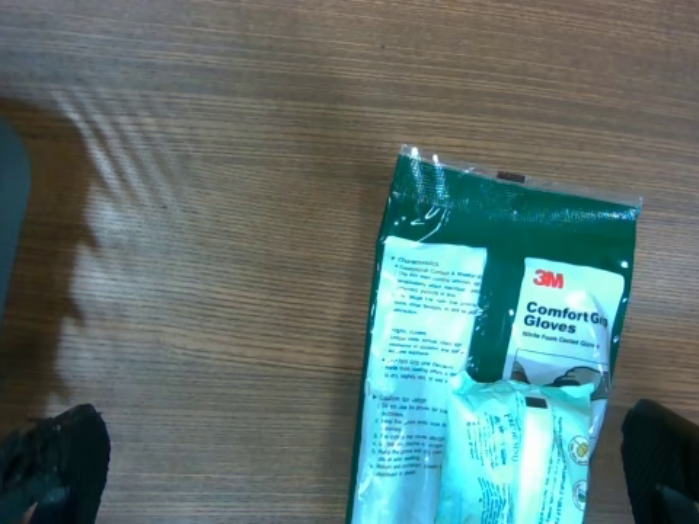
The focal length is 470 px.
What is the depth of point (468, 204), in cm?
23.2
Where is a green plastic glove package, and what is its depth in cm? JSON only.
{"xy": [507, 249], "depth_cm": 23.5}
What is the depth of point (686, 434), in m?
0.071
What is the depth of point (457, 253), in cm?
23.3
